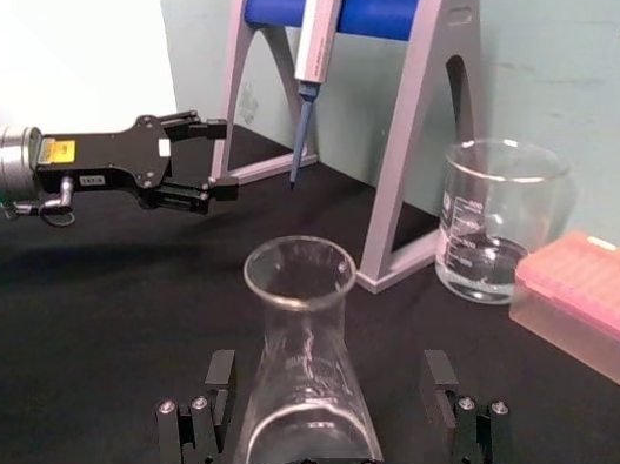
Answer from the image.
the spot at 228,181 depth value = 14.3 inches.
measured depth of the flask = 7.4 inches.
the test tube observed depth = Test tube not visible.
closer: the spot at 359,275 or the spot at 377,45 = The spot at 359,275.
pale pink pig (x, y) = Not in frame.
